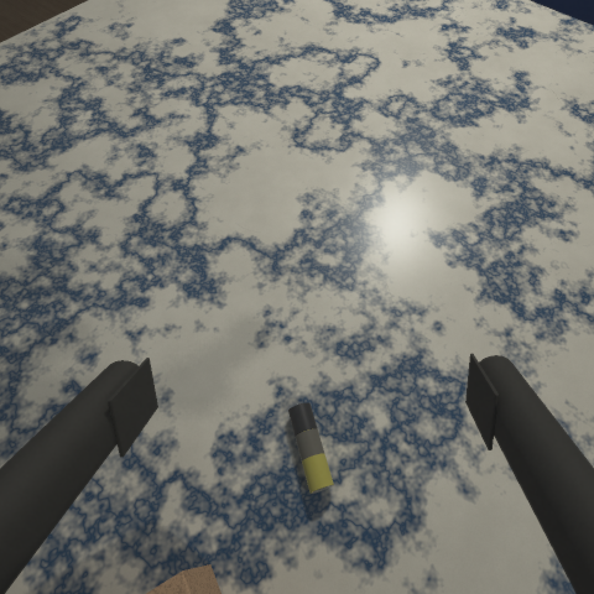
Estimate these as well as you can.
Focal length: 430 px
[request] For alignment with the point at (468, 71), how much vertical motion in the tool frame does the gripper need?
[reply] Relative to where the jaws point in the wrist view, the point at (468, 71) is 5.5 inches up.
[request] Looking through the wrist camera, do I go up or down to face the battery head-on?
[reply] In the camera picture, the jaws need to travel toward the battery by going down.
[request] How much space is there between your fingertips and the point at (276, 240)?
[reply] From the end effector fingertips to the point at (276, 240) it is 8.9 inches.
[request] Determine the left-right offset of the battery from the fingertips.
[reply] The lateral shift required before the jaws line up with the battery is 0.4 inches to the left.
